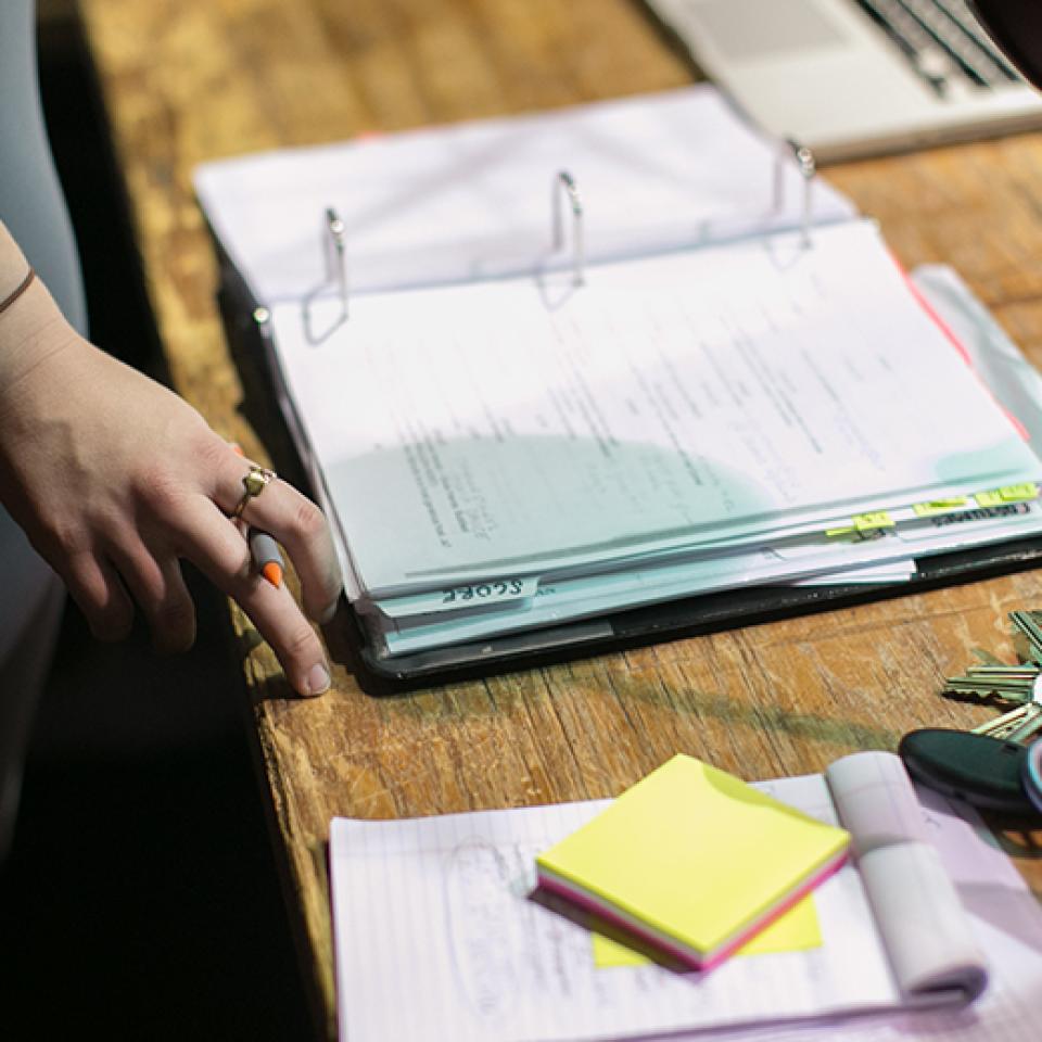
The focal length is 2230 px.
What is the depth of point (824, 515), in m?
0.765
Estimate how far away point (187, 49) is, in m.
1.211
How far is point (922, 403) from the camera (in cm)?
82.1
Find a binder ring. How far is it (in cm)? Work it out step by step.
Pixel: (330, 278)
Edges: (319, 343), (335, 211)
Span in pixels = sqrt((335 - 319)^2 + (343 - 211)^2) = 133 px
Physical span ≈ 5.4 cm
Distance = focal length * physical span / span in pixels = 2230 * 5.4 / 133 = 90.5 cm
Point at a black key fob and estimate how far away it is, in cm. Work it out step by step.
Pixel: (969, 769)
Edges: (901, 741), (1038, 811)
Span in pixels = sqrt((1038 - 901)^2 + (811 - 741)^2) = 154 px
Physical span ≈ 4.6 cm
Distance = focal length * physical span / span in pixels = 2230 * 4.6 / 154 = 66.6 cm
